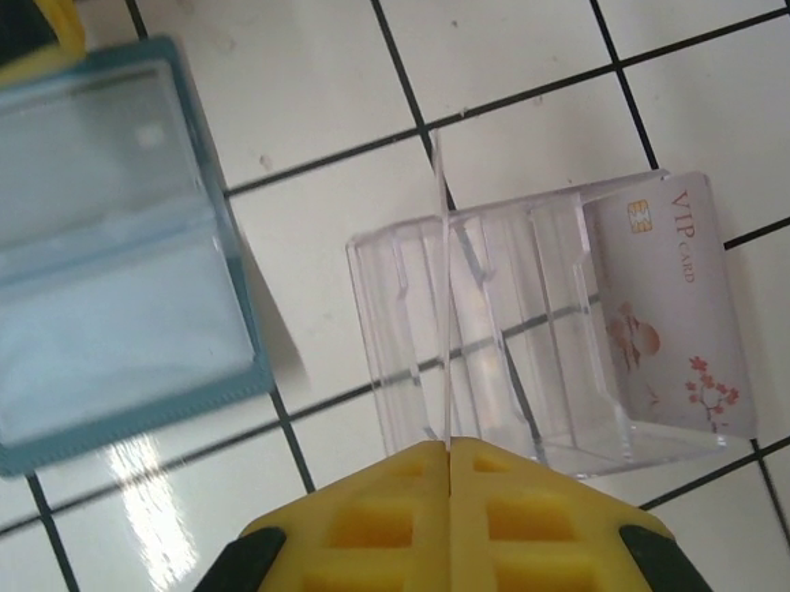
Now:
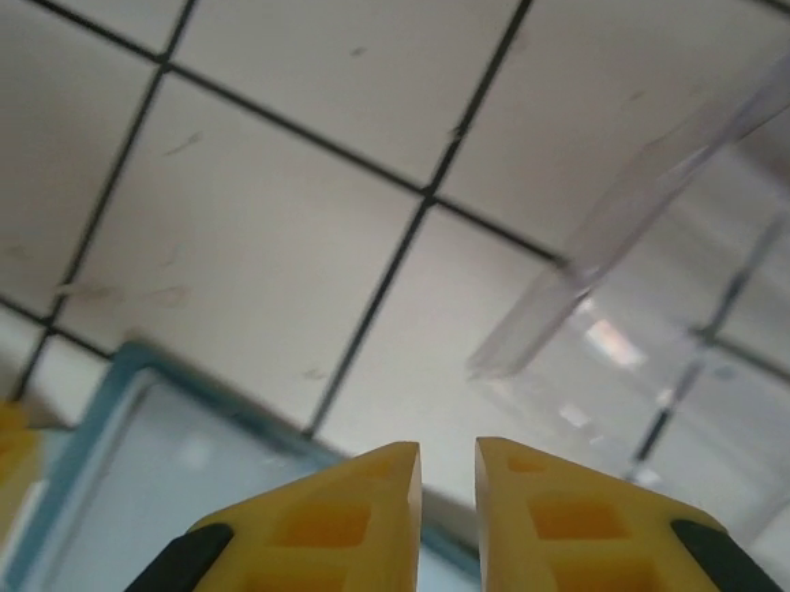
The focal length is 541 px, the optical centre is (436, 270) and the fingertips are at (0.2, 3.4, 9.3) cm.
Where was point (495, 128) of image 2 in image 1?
[487, 128]
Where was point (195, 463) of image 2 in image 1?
[142, 143]
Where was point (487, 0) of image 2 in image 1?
[541, 65]
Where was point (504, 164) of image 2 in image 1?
[475, 149]
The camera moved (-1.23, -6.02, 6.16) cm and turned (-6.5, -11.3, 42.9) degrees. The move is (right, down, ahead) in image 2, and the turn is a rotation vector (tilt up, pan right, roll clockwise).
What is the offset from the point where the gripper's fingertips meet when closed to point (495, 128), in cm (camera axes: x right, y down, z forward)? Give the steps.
Same point in image 1: (487, 128)
Lens distortion: small
Without the rotation = (487, 128) rotated by (6.5, 11.3, -42.9) degrees = (450, 27)
Shift in y = 27 - 128 = -101 px
Pixels from centre = 27 - 270 = -243 px
Depth = (focal length * move down - pixels from centre * move ahead) / shift = (541 * (-6.02) - (-243) * 6.16) / (-101) = (-3256.82 - (-1496.88)) / (-101) = -1759.94 / (-101) = 17.4 cm
Right of the camera = (x - centre x) * depth / focal length = (495 - 436) * 17.4 / 541 = 1.9 cm
Down from the camera = (y - centre y) * depth / focal length = (128 - 270) * 17.4 / 541 = -4.6 cm
From the fingertips = (right, down, depth) - fingertips = (1.9, -4.6, 17.4) - (0.2, 3.4, 9.3) = (1.7, -8.0, 8.1) cm
If I closed now, would that point be between the fingertips? no
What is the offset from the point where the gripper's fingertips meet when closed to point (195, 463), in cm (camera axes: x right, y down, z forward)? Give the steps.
Same point in image 1: (142, 143)
Lens distortion: small
Without the rotation = (142, 143) rotated by (6.5, 11.3, -42.9) degrees = (231, 279)
Shift in y = 279 - 463 = -184 px
Pixels from centre = 279 - 270 = 9 px
Depth = (focal length * move down - pixels from centre * move ahead) / shift = (541 * (-6.02) - 9 * 6.16) / (-184) = (-3256.82 - 55.44) / (-184) = -3312.26 / (-184) = 18.0 cm
Right of the camera = (x - centre x) * depth / focal length = (195 - 436) * 18.0 / 541 = -8.0 cm
Down from the camera = (y - centre y) * depth / focal length = (463 - 270) * 18.0 / 541 = 6.4 cm
From the fingertips = (right, down, depth) - fingertips = (-8.0, 6.4, 18.0) - (0.2, 3.4, 9.3) = (-8.2, 3.0, 8.7) cm
If I closed now, would that point be between the fingertips? no
